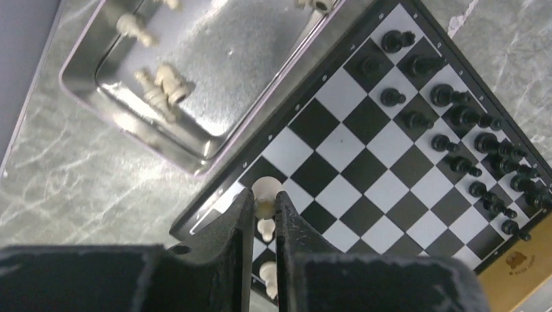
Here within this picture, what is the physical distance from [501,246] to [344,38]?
0.883 ft

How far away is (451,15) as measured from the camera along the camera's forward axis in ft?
0.814

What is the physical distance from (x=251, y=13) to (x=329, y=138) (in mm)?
118

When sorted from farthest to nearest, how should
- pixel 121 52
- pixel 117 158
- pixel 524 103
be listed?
1. pixel 524 103
2. pixel 117 158
3. pixel 121 52

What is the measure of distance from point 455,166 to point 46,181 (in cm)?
36.3

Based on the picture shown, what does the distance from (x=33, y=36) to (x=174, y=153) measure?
0.136m

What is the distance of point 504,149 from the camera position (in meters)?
0.249

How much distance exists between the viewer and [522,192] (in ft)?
0.930

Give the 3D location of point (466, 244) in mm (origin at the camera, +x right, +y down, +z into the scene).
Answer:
(194, 90, 296)

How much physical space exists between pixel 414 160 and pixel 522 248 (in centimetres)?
17.1

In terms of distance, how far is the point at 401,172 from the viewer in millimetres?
265

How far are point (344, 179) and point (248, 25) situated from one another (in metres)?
0.152

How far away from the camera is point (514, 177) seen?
10.89 inches

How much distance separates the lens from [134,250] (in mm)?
35

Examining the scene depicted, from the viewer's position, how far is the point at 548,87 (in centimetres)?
27.5

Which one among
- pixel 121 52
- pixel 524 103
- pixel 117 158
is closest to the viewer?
pixel 121 52

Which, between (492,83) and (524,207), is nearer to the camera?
(492,83)

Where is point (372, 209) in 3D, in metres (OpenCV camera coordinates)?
(0.090, 0.050, 0.273)

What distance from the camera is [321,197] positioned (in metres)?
0.265

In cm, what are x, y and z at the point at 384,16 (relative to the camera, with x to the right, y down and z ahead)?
(8.4, -10.8, 22.7)

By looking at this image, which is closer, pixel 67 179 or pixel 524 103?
pixel 67 179

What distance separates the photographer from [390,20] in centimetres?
22.9

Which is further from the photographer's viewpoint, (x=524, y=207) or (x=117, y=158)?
(x=524, y=207)
